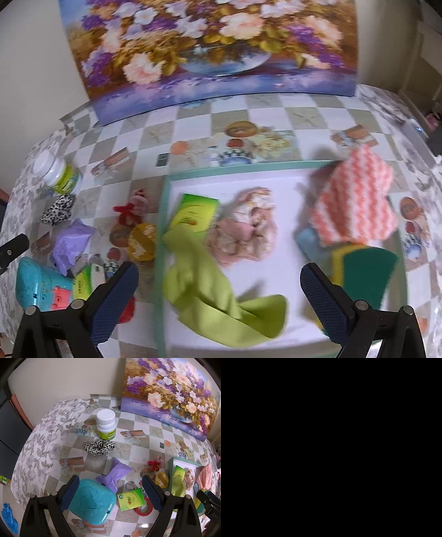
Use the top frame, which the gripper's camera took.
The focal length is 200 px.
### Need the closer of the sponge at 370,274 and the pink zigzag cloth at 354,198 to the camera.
The sponge.

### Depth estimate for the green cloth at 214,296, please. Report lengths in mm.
Roughly 164 millimeters.

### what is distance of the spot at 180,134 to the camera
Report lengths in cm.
Roughly 32.5 centimeters.

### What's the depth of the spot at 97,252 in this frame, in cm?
Roughly 23.3 centimeters.

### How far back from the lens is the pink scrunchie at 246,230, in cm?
Roughly 18.9 centimeters.

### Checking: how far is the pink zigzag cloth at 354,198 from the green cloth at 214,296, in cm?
Roughly 17.5 centimeters.

